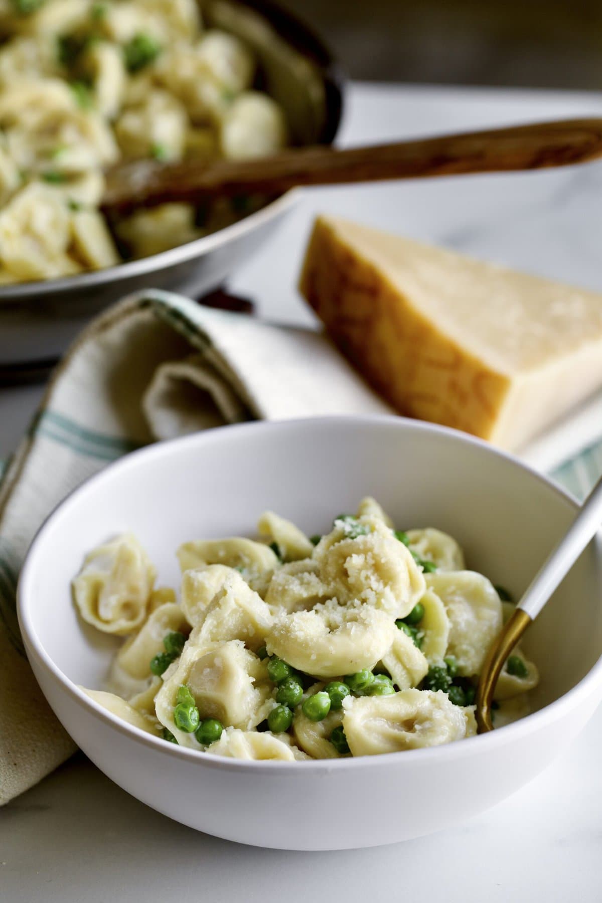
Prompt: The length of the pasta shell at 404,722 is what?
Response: 0.034 m

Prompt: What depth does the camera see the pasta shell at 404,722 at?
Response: 0.396 m

